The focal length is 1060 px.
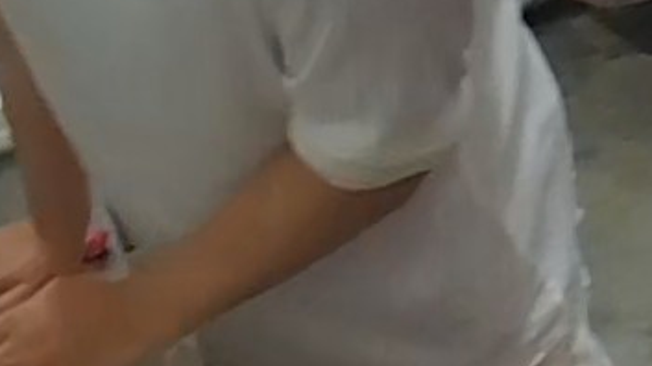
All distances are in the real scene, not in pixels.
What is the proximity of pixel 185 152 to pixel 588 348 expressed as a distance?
34.3cm

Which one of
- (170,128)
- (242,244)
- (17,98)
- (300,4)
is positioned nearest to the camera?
(300,4)

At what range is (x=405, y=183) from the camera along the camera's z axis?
0.576 metres

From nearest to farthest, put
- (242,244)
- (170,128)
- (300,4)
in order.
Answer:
1. (300,4)
2. (242,244)
3. (170,128)

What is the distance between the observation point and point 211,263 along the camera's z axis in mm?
623

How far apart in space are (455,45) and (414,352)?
296mm

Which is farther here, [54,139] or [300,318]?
[54,139]

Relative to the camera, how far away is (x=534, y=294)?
732mm

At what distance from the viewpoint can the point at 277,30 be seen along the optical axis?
52.8 centimetres

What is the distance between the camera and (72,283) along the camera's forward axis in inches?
28.05

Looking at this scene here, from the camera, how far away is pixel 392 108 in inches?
20.06

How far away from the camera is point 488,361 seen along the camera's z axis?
29.60 inches

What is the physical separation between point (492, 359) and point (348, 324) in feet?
0.362

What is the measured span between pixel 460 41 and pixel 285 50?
88 millimetres

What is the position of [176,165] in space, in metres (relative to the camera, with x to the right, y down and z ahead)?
(-0.099, -0.012, 0.724)

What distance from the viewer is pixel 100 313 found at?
0.691m

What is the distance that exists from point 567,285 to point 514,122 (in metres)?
0.152

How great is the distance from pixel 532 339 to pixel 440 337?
7.3 cm

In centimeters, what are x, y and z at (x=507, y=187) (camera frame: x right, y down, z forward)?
(11.7, 0.3, 67.7)

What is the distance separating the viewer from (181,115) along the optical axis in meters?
0.668

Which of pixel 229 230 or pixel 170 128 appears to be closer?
pixel 229 230

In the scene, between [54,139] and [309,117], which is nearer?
[309,117]

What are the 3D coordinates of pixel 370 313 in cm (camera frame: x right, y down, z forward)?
(3.0, 8.7, 71.1)
